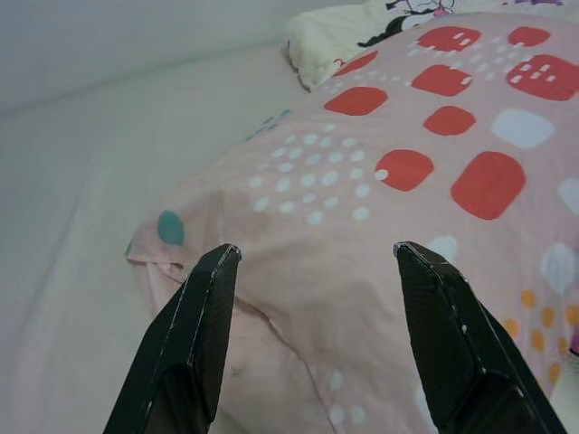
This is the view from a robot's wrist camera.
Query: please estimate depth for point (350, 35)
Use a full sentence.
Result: Point (350, 35) sits 705 millimeters from the camera.
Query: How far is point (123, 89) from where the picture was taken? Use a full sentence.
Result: The range from the camera to point (123, 89) is 810 millimeters.
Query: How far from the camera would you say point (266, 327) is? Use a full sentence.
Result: The camera sees point (266, 327) at a depth of 371 millimeters.
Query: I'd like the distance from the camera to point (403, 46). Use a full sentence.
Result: Seen from the camera, point (403, 46) lies at a depth of 455 millimeters.
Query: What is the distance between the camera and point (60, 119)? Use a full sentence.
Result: Seen from the camera, point (60, 119) lies at a depth of 780 millimeters.
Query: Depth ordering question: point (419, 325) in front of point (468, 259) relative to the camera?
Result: yes
